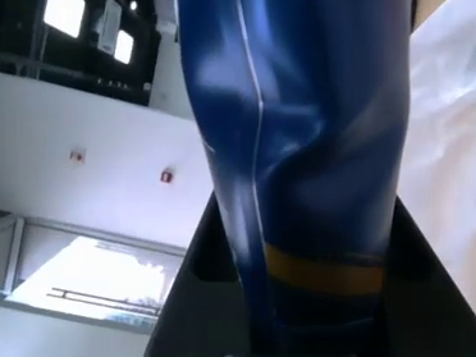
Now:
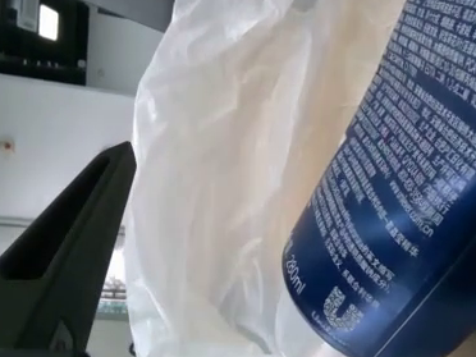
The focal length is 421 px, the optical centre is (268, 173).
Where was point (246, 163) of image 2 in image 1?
[449, 205]
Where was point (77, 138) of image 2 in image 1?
[141, 156]
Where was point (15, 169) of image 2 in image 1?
[82, 179]
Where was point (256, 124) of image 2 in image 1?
[459, 174]
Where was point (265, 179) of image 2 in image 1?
[467, 221]
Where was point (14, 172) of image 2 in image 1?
[81, 182]
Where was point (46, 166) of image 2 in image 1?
[110, 180]
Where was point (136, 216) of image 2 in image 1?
hidden
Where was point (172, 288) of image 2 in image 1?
hidden
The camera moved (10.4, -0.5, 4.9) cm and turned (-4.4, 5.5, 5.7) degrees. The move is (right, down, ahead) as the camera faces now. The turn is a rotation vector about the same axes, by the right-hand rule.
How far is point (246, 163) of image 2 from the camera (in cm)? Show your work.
Same point in image 1: (449, 205)
Lens distortion: small
With the camera's turn undone = (449, 205) rotated by (4.4, -5.5, -5.7) degrees = (403, 157)
Disparity in x = 403 - 246 = 157 px
Pixels from centre = 403 - 268 = 135 px
Depth = (focal length * move right - pixels from centre * move ahead) / disparity = (421 * 10.4 - 135 * 4.9) / 157 = (4378.4 - 661.5) / 157 = 3716.9 / 157 = 23.7 cm
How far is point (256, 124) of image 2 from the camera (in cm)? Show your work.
Same point in image 1: (459, 174)
Lens distortion: small
With the camera's turn undone = (459, 174) rotated by (4.4, -5.5, -5.7) degrees = (411, 126)
Disparity in x = 411 - 256 = 155 px
Pixels from centre = 411 - 268 = 143 px
Depth = (focal length * move right - pixels from centre * move ahead) / disparity = (421 * 10.4 - 143 * 4.9) / 155 = (4378.4 - 700.7) / 155 = 3677.7 / 155 = 23.7 cm
